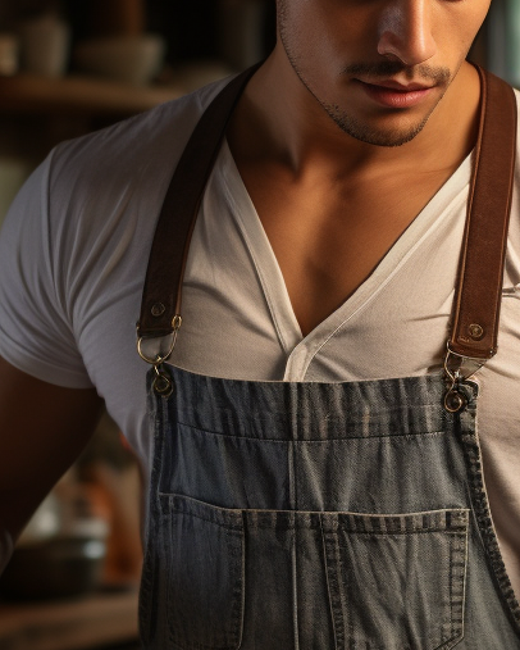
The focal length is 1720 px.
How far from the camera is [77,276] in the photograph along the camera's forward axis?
1787mm

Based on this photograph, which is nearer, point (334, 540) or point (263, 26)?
point (334, 540)

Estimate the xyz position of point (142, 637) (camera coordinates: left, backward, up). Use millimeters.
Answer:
(119, -1738, -317)

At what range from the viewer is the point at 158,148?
1.83 m

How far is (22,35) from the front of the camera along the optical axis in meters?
4.10

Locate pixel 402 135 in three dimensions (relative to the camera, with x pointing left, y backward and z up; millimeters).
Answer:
(-131, -1582, 173)

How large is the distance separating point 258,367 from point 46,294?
0.28 meters

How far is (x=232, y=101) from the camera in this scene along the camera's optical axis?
185cm

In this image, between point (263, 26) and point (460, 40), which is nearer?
point (460, 40)

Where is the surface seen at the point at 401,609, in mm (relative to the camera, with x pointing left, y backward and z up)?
(-131, -1585, -264)

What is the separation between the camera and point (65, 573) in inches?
142

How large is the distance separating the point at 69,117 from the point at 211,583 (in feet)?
9.67

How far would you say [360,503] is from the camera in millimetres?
1607

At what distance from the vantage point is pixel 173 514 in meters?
1.70

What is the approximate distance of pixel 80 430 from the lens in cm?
192

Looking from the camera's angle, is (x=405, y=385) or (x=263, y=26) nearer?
(x=405, y=385)

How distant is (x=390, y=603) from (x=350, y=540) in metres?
0.07

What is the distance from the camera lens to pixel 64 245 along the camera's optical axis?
180 cm

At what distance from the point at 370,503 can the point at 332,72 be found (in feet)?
1.31

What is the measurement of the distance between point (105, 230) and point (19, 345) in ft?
0.56

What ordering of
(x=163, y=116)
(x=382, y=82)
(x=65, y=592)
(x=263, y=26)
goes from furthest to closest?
(x=263, y=26) → (x=65, y=592) → (x=163, y=116) → (x=382, y=82)

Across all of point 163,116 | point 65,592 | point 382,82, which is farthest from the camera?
point 65,592

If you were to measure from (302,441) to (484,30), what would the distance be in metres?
3.48
